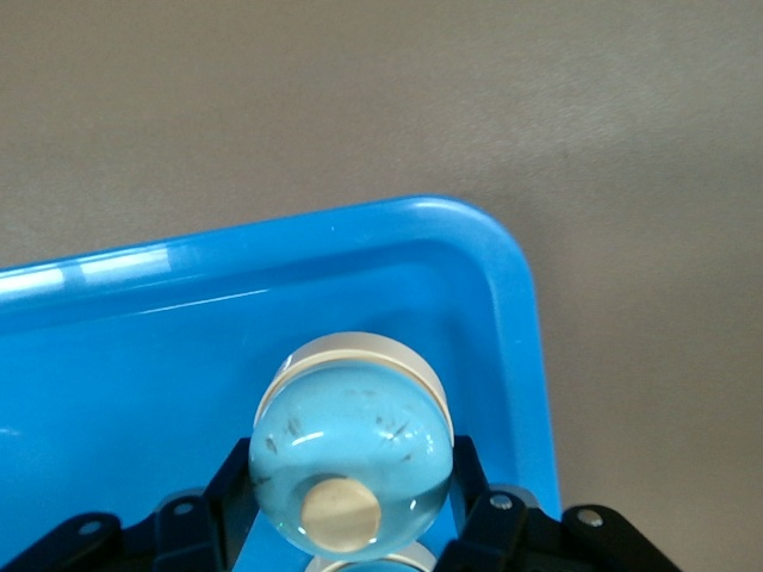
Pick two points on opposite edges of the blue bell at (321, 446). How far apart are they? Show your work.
Physical span ≈ 5.5 cm
Endpoints: (249, 446), (453, 446)
Apparent span = 453 - 249 = 204 px
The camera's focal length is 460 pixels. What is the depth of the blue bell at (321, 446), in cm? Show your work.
Distance from the camera = focal length × physical span / apparent span = 460 × 5.5 / 204 = 12.4 cm
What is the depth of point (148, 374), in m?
0.179
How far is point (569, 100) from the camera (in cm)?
17.2
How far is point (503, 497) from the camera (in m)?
0.113
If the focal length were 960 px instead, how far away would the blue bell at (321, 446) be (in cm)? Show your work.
Distance from the camera = focal length × physical span / apparent span = 960 × 5.5 / 204 = 25.9 cm
